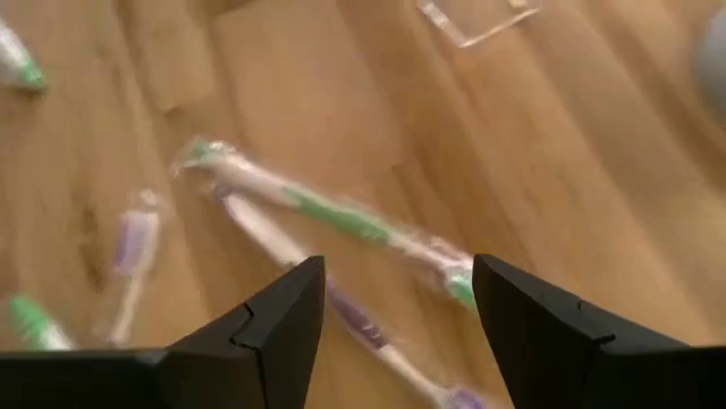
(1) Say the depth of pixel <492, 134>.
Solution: ~0.204 m.
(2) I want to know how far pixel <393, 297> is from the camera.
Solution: ~0.186 m.
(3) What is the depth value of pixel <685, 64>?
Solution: ~0.209 m.
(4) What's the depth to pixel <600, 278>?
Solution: ~0.184 m.
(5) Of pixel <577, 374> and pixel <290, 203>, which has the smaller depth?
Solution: Pixel <577, 374>.
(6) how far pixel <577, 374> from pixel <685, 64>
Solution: ~0.235 m.
